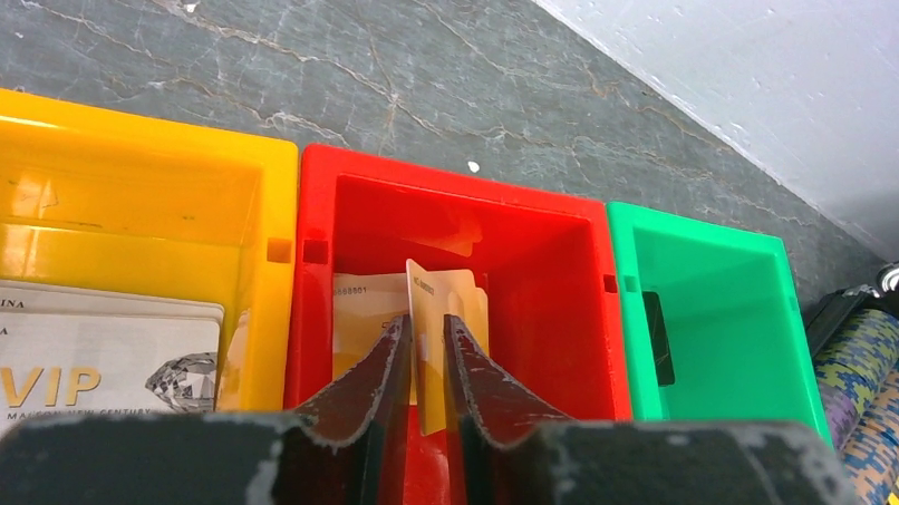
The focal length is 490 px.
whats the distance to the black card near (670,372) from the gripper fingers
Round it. 19 cm
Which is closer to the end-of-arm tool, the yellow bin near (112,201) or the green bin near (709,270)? The yellow bin
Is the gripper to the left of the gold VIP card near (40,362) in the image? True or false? False
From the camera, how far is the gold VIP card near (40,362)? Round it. 15 cm
